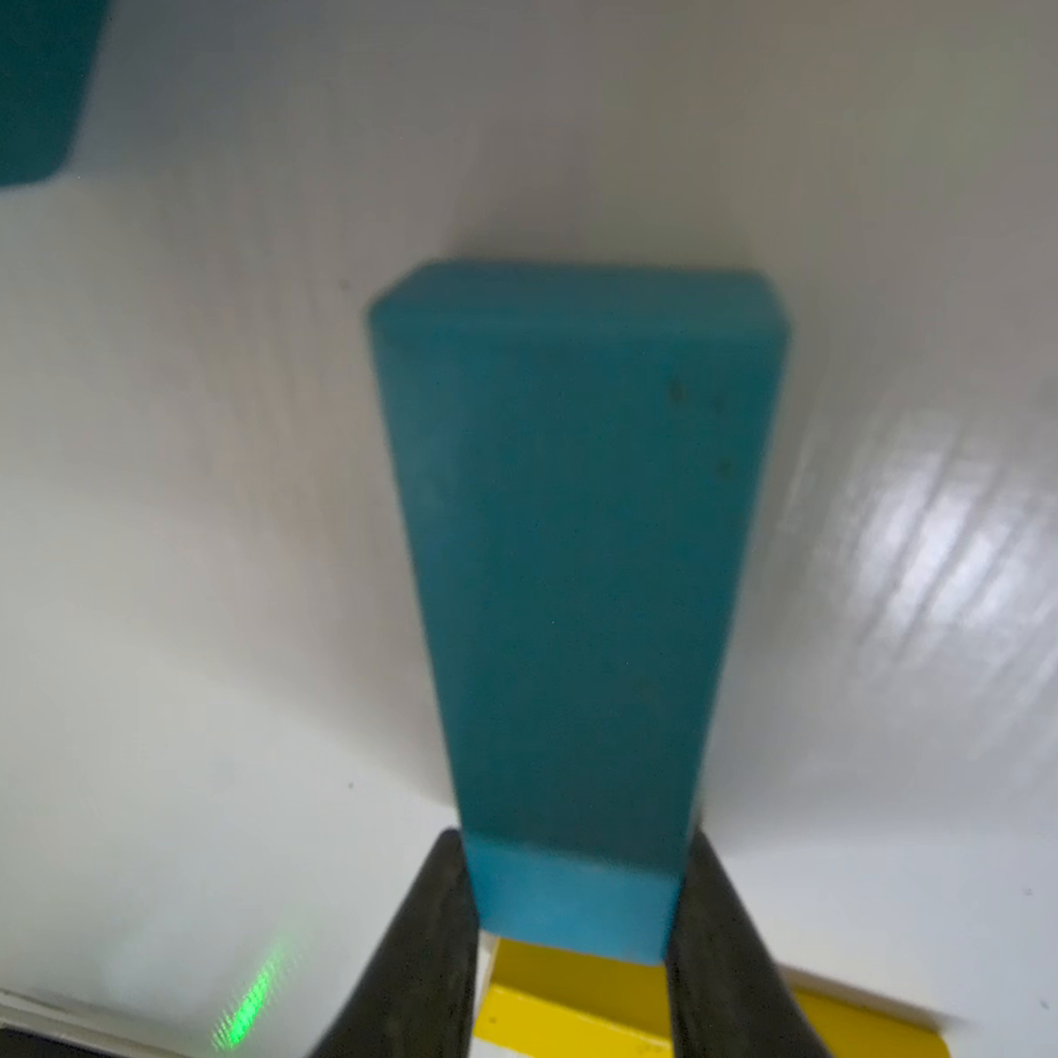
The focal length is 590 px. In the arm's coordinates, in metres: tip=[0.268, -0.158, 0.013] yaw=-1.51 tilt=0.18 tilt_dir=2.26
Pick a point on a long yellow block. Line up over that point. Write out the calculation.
Long yellow block: at (566, 1004)
Spot straight below the gripper: (573, 861)
Offset right in the image ≈ -0.001 m
Offset up in the image ≈ -0.027 m
Image right, in the arm's axes = (cos(yaw), sin(yaw)) = (cos(-1.51), sin(-1.51)) = (0.061, -0.998)
Image up, in the arm's axes = (-sin(yaw), cos(yaw)) = (0.998, 0.061)
Move = offset right * image right + offset up * image up = -0.001 * (0.061, -0.998) + (-0.027) * (0.998, 0.061) = (-0.027, -0.001) m
Target = tip + move = (0.268, -0.158) + (-0.027, -0.001) = (0.241, -0.159) m
Length of the move = sqrt((-0.027)^2 + (-0.001)^2) = 0.027 m
Already lined up (within 0.02 m)? 0.027 >= 0.02, so no
